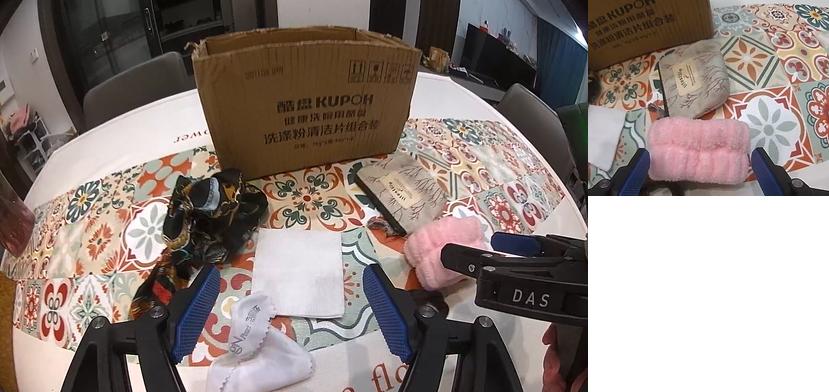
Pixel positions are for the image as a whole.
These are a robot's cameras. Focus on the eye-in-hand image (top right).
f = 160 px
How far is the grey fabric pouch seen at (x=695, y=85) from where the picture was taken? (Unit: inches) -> Close to 7 inches.
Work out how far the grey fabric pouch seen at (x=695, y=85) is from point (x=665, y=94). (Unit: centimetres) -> Approximately 4 centimetres.
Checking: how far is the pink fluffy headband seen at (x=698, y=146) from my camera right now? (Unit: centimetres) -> It's about 12 centimetres away.
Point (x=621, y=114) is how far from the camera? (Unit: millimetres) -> It's about 194 millimetres away.
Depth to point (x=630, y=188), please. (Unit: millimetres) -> Roughly 74 millimetres.
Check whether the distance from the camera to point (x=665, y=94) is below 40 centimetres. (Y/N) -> Y
